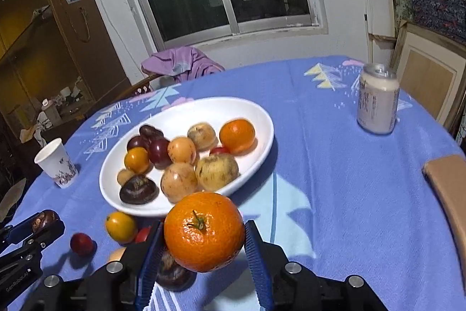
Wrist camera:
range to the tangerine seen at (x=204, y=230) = 4.0 in.
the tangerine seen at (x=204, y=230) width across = 1.6 in.
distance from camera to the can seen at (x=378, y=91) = 8.0 in.
